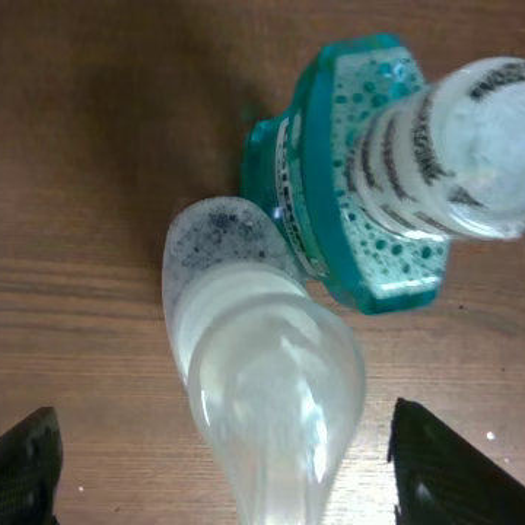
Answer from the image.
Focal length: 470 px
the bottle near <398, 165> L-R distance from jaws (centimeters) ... right 3.5
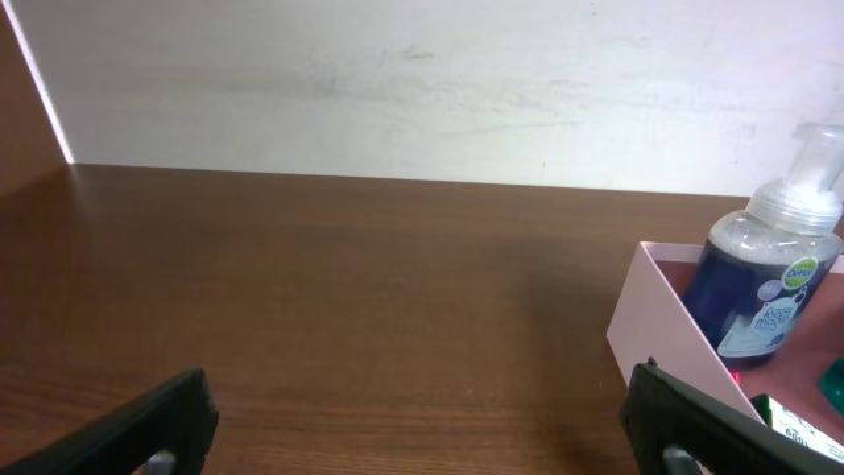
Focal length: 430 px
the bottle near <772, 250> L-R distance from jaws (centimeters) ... right 20.8
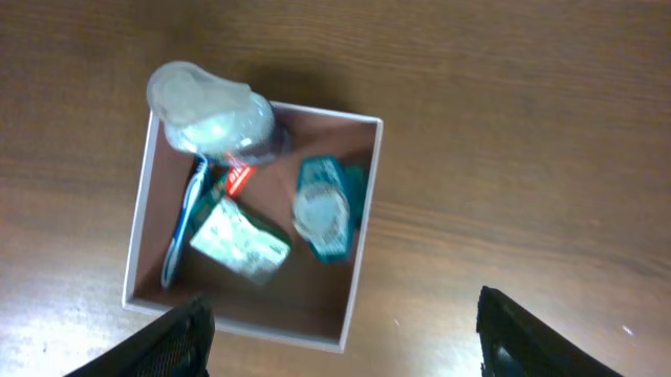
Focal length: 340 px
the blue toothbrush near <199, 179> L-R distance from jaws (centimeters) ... left 13.8
